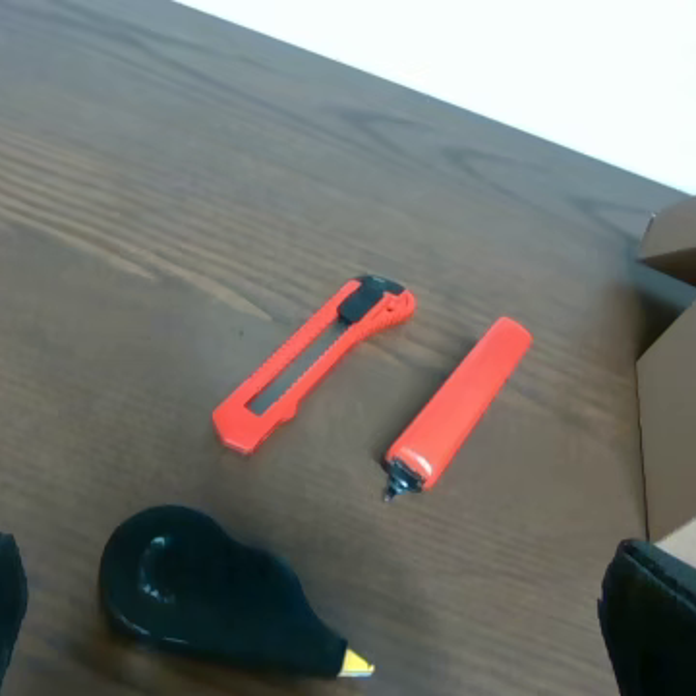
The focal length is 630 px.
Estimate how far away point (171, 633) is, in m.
0.19
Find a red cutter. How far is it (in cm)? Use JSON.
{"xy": [372, 302], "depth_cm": 32.6}
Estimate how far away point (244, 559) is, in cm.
21.6
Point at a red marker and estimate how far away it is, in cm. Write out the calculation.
Pixel: (414, 463)
Endpoints: (431, 396), (473, 428)
Apparent span = √((473 - 431)² + (428 - 396)²) = 53 px
Real span ≈ 2.2 cm
Depth = focal length · real span / apparent span = 630 · 2.2 / 53 = 26.2 cm
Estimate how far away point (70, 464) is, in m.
0.24
